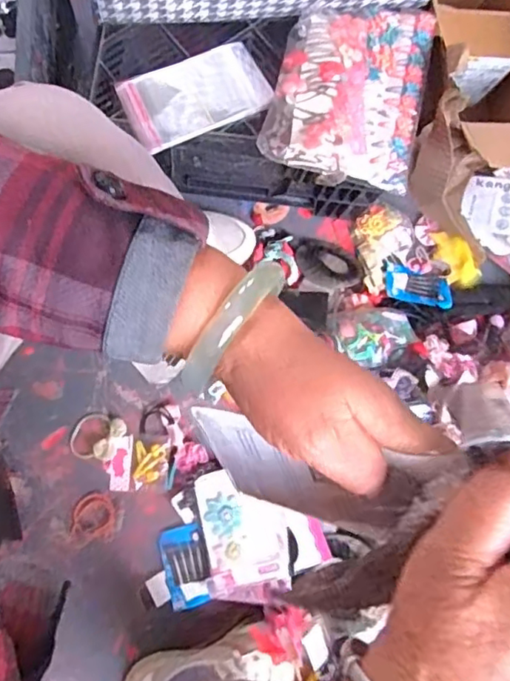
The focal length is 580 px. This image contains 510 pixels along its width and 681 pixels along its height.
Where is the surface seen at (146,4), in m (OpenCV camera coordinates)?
(-0.123, -0.381, 0.588)

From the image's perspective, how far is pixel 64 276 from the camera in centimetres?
25.8

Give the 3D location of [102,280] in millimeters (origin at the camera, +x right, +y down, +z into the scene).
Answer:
(-70, -29, 258)

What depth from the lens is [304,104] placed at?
1.988 ft

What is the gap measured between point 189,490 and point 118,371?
0.573ft

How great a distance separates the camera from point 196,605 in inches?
30.01

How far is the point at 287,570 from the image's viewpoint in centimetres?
72.9

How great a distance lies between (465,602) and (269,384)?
4.04 inches

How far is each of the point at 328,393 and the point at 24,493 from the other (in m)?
0.62

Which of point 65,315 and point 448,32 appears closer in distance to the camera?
point 65,315

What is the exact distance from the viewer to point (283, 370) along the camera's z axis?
25.6 cm

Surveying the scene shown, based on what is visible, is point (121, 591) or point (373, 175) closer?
point (373, 175)

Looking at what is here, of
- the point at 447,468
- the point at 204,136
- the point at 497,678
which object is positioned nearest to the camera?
the point at 497,678

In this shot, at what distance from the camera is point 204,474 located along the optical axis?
766 mm

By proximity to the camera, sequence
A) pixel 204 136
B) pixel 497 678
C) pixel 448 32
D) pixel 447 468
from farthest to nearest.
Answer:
pixel 448 32 > pixel 204 136 > pixel 447 468 > pixel 497 678

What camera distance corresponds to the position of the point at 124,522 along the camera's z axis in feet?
2.49

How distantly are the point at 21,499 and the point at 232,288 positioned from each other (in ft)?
1.98

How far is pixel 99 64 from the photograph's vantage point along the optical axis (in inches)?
25.18

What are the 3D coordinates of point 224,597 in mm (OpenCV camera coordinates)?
(-41, 292, 746)

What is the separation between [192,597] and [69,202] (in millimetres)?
619

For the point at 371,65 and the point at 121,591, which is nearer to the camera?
the point at 371,65

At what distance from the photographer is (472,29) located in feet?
2.41

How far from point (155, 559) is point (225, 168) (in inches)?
19.45
